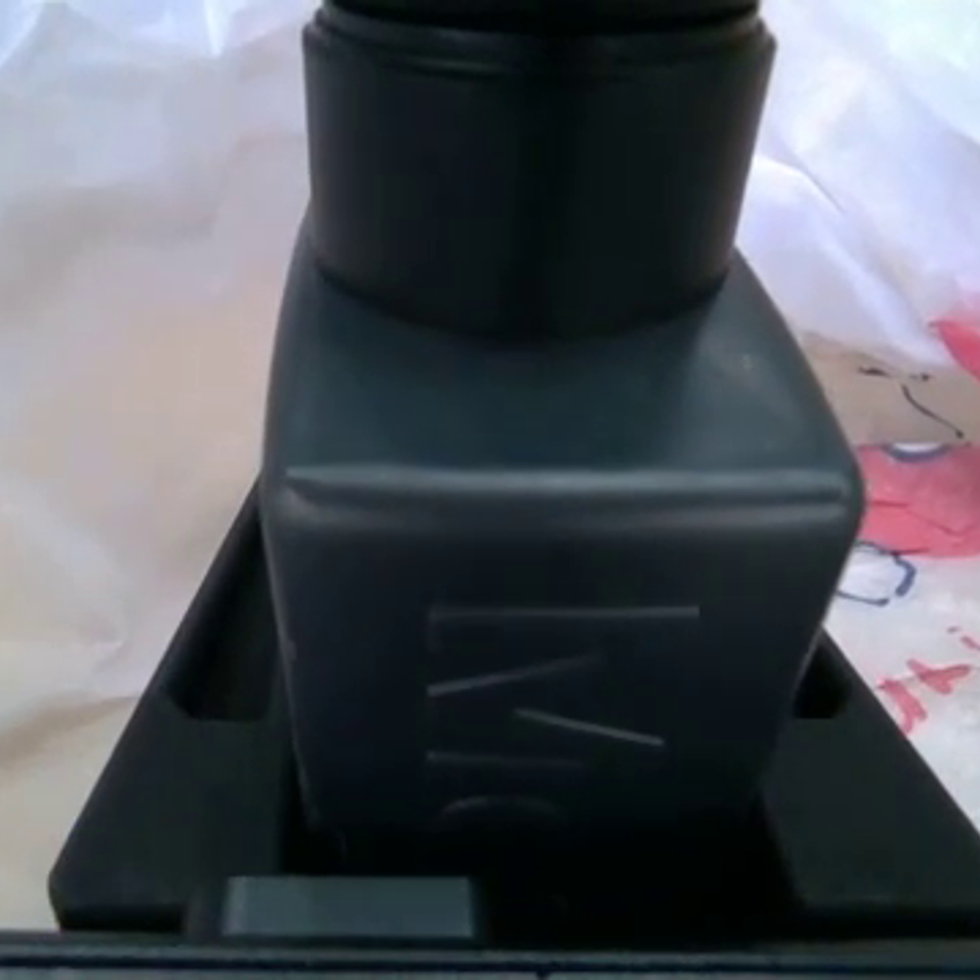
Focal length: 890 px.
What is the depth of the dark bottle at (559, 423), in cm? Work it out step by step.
Actual size ≈ 3.7 cm
Edges: (268, 423), (834, 423)
Size in the image = 834 - 268 = 566 px
Distance from the camera = focal length × actual size / size in the image = 890 × 3.7 / 566 = 5.8 cm
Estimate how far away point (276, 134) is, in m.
0.164
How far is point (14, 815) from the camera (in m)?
0.144
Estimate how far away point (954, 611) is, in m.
0.170
